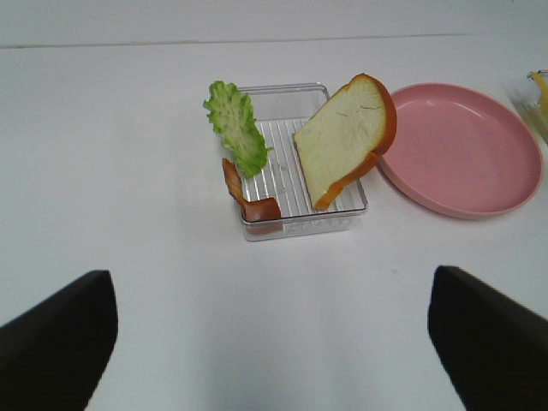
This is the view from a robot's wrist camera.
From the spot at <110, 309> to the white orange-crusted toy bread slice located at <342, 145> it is 36.4 centimeters.
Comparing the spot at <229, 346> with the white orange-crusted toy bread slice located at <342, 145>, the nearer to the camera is the spot at <229, 346>.
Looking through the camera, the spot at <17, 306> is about 39.6 centimeters away.
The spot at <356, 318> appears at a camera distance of 41.5 centimeters.
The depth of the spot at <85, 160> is 49.8 centimeters.
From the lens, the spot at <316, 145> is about 49.1 centimeters away.
